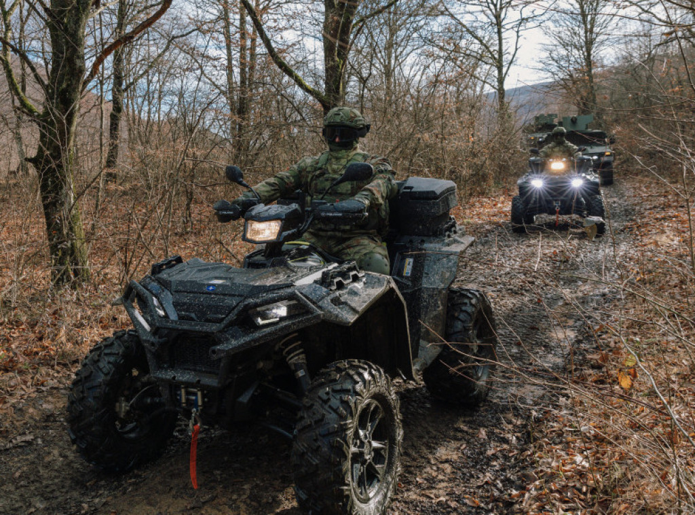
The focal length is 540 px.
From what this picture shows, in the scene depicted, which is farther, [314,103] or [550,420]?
[314,103]

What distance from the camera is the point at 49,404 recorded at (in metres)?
4.16

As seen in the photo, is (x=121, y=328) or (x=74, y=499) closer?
(x=74, y=499)

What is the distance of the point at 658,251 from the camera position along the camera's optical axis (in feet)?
23.6

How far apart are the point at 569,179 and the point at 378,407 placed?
9.16 m

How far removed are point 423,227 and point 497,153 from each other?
12042mm

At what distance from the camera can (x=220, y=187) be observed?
898cm

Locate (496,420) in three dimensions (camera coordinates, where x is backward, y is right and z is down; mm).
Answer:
(-3832, 1053, 1149)

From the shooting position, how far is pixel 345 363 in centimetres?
269

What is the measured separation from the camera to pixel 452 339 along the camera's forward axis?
3.86 meters

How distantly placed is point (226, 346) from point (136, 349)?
96cm

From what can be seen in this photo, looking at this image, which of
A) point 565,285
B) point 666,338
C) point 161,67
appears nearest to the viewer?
point 666,338

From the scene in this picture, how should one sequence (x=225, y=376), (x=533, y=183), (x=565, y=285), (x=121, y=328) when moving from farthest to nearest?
(x=533, y=183)
(x=565, y=285)
(x=121, y=328)
(x=225, y=376)

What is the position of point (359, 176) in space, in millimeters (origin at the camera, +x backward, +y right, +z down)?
(-2939, 64, -440)

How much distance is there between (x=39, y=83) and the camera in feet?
19.7

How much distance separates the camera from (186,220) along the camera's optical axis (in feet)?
28.2

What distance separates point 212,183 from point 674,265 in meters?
7.19

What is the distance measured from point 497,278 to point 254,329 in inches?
225

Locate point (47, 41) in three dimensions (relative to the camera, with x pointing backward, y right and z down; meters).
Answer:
(-6.64, -3.67, -2.65)

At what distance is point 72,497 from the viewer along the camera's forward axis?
9.82 ft

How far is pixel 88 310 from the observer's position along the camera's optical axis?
18.8 ft

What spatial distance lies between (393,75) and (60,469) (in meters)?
10.2

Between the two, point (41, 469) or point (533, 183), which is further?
point (533, 183)
